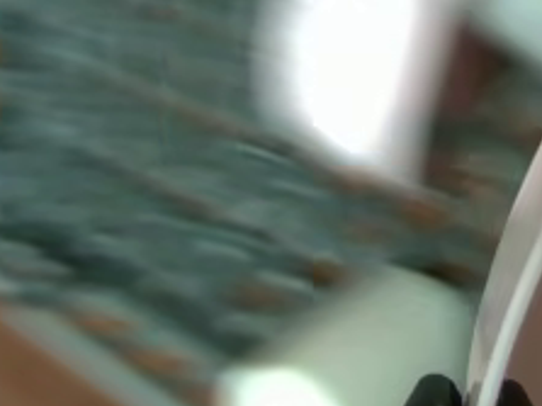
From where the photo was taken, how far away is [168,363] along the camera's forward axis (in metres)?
0.52

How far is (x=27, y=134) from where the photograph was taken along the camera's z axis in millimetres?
603

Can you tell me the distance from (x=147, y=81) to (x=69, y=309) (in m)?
0.15

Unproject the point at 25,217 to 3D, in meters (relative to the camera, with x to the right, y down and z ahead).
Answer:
(-0.164, 0.008, 0.609)

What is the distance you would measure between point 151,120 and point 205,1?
0.09 meters

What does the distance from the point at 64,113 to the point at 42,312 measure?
0.14 metres

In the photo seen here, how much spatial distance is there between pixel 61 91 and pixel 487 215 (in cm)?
33.5

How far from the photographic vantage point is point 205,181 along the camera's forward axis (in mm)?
527

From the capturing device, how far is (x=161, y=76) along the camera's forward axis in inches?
21.40

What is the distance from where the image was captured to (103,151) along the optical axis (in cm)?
58.5

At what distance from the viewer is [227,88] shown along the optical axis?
50.7 cm

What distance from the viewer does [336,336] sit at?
0.38 m

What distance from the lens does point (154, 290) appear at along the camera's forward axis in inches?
22.07

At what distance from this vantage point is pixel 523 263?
3.03 inches

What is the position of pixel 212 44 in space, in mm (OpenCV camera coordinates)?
(-34, -100, 513)

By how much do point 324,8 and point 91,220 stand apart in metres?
0.24

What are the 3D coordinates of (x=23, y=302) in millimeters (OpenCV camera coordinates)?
(-149, 60, 553)

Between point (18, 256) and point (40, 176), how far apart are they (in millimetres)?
59
